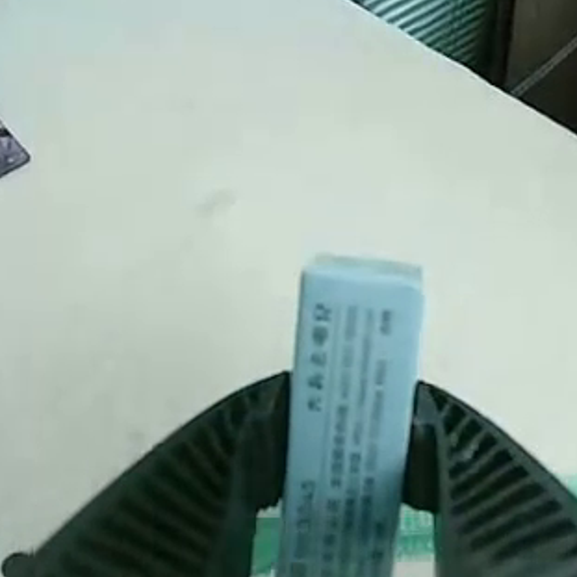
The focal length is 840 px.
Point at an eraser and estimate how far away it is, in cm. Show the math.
Position in the image: (357, 435)
Edge pixels: (285, 474), (402, 486)
Size in the image = √((402 − 285)² + (486 − 474)²) = 118 px
Actual size ≈ 1.7 cm
Distance = focal length × actual size ÷ size in the image = 840 × 1.7 ÷ 118 = 12.1 cm
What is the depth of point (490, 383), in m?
0.36
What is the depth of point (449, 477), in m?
0.11
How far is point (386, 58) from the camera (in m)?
0.50
